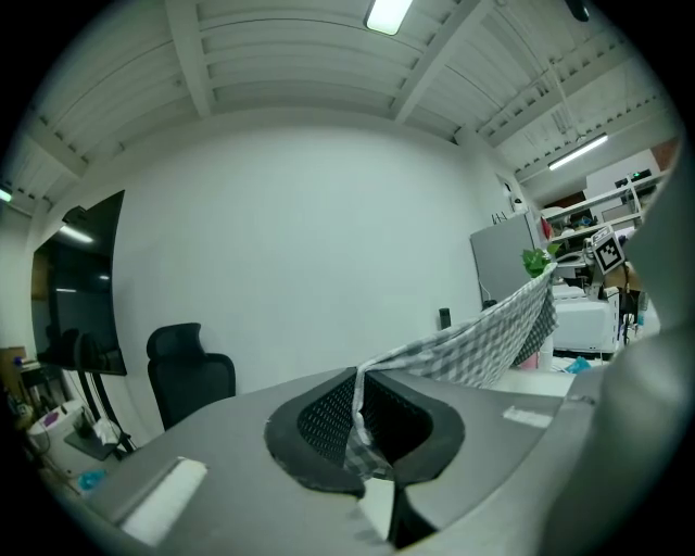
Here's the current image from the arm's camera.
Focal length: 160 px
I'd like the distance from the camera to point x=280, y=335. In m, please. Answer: 0.733 m
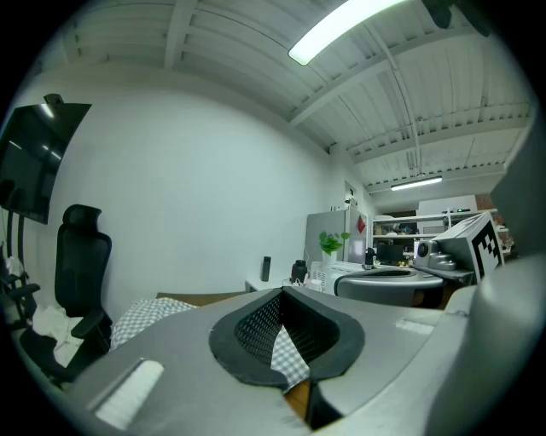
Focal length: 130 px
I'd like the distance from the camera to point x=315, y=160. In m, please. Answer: 1.734 m
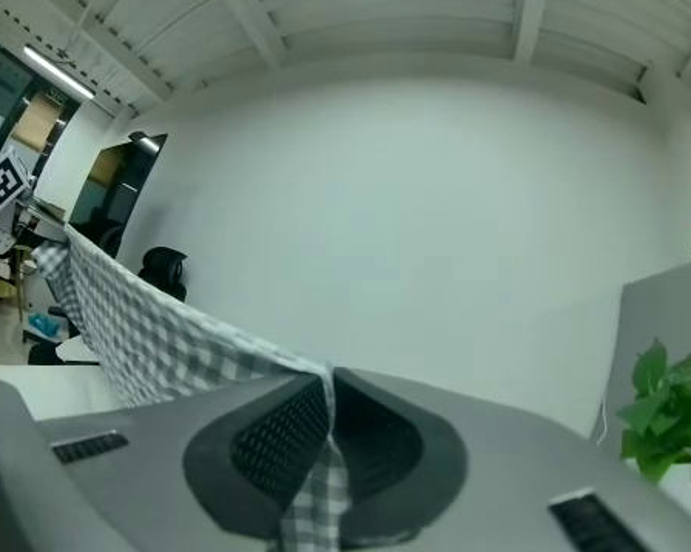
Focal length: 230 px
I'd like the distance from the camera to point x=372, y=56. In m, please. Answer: 1.101 m
